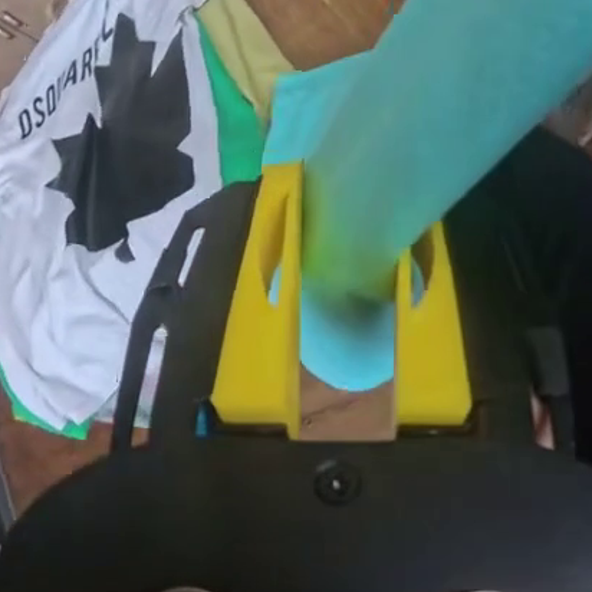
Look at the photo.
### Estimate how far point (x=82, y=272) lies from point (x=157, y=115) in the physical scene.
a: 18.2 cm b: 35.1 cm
a

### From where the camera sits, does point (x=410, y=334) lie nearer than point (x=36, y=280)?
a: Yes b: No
a

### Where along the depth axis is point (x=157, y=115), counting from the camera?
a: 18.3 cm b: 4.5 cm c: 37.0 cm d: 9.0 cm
c

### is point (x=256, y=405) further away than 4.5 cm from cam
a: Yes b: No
a

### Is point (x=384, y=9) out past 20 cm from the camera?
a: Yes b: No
a

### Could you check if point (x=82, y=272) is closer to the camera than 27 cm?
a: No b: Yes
a

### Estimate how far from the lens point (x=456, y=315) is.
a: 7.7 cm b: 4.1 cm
a

